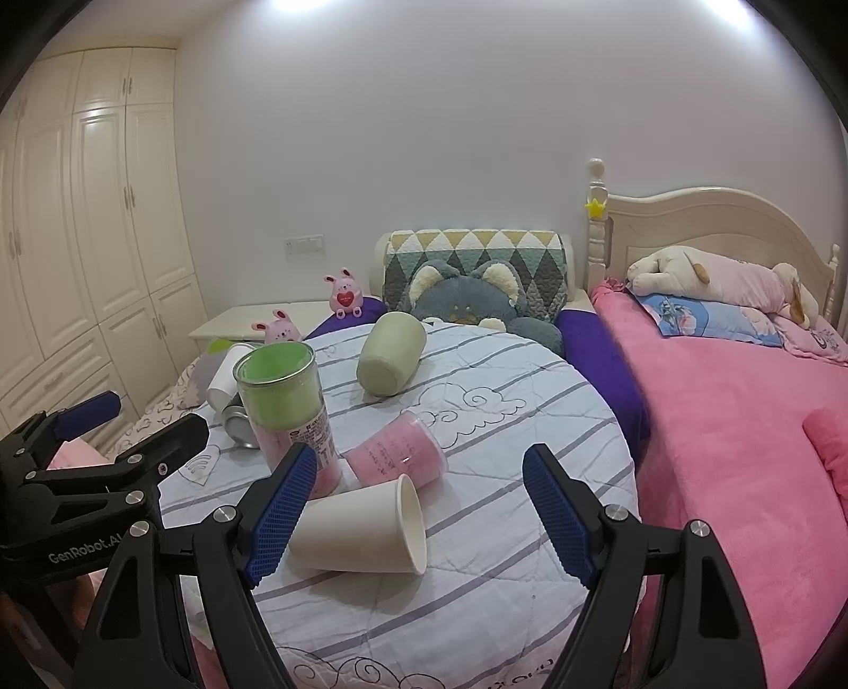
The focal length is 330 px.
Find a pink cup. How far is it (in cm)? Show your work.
Location: (402, 445)
Endpoints: (377, 432), (417, 487)
Size in the image = sqrt((417 - 377)**2 + (487 - 432)**2) = 68 px
Physical size ~ 5.6 cm
Distance from the camera = focal length * physical size / size in the image = 330 * 5.6 / 68 = 27.2 cm
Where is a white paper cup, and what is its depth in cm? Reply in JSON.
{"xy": [366, 529], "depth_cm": 17.6}
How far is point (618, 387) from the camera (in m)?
0.596
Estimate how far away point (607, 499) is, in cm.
23.0
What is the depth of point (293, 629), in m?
0.157
